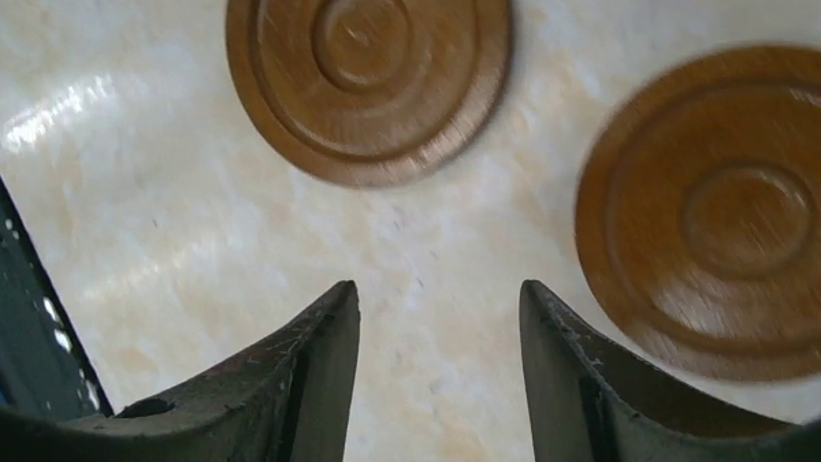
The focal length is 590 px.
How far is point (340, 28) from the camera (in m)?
0.216
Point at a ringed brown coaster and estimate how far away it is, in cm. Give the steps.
Pixel: (766, 200)
Edge pixels: (765, 47), (765, 379)
Apparent span = 379 - 47 = 332 px
Physical span ≈ 10.6 cm
Depth = focal length * physical span / apparent span = 590 * 10.6 / 332 = 18.8 cm
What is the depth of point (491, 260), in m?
0.224
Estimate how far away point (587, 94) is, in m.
0.202
